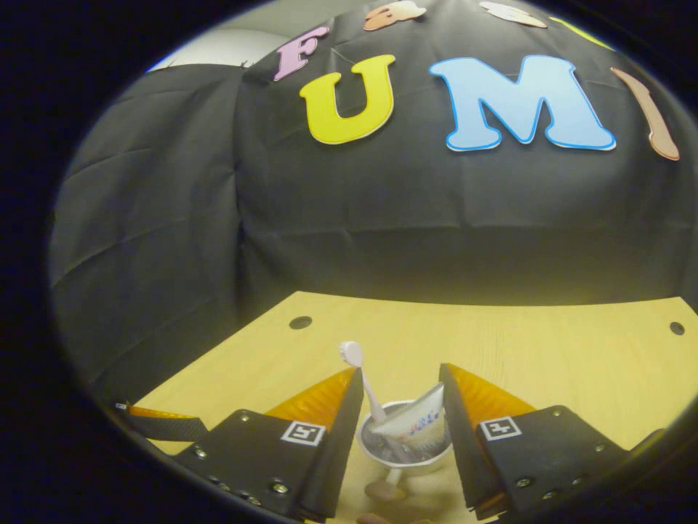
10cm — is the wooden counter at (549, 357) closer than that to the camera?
No.

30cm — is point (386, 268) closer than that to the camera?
No.

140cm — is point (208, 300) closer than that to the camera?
Yes.

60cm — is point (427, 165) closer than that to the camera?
Yes.

